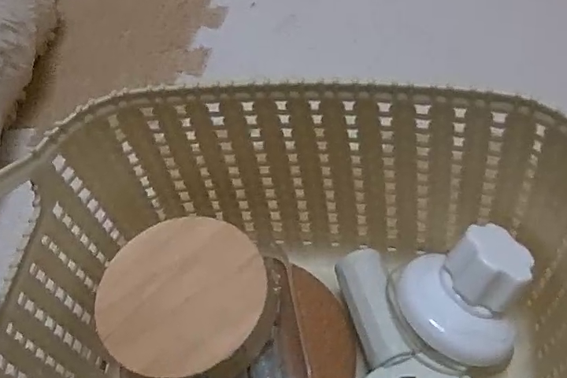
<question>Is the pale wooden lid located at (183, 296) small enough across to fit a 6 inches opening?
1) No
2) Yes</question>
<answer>2</answer>
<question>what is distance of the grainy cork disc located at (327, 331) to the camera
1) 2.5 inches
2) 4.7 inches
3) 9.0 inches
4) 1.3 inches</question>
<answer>3</answer>
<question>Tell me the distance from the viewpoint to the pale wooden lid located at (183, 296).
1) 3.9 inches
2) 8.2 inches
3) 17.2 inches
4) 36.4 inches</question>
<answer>2</answer>
